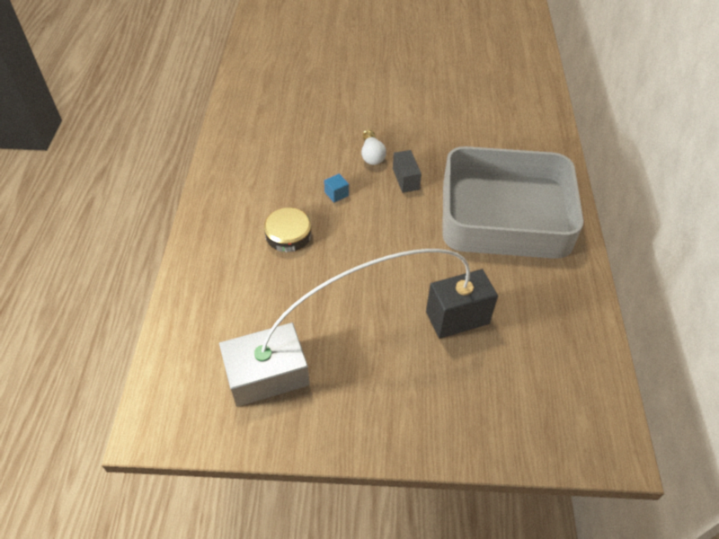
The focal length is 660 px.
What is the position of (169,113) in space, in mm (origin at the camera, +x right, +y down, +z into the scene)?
(-749, -615, 2600)

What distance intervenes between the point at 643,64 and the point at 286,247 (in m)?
0.824

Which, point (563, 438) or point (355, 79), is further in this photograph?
point (355, 79)

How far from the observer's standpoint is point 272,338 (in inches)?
39.74

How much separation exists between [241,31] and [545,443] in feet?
3.949

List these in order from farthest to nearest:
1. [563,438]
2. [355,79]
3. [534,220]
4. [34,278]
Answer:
1. [34,278]
2. [355,79]
3. [534,220]
4. [563,438]

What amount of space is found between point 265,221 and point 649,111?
787 mm

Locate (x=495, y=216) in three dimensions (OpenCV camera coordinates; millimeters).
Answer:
(258, -101, 1251)

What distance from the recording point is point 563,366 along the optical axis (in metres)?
1.055

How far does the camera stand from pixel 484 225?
1.236 meters

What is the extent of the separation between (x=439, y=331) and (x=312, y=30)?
3.032 feet

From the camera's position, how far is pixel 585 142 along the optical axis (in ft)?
5.584

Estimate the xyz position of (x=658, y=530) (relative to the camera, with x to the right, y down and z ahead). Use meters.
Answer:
(0.538, 0.470, 1.187)

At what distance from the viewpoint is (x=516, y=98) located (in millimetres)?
1476

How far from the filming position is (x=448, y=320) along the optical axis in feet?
3.426

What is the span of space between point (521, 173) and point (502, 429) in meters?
0.550

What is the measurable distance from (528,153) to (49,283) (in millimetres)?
1559

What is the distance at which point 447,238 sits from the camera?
3.934 feet

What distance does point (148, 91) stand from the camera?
2.686 m

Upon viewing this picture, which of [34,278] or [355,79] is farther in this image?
[34,278]

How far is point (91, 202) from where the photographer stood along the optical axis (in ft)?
7.547

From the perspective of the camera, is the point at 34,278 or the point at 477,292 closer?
the point at 477,292

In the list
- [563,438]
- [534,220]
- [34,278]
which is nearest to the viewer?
[563,438]
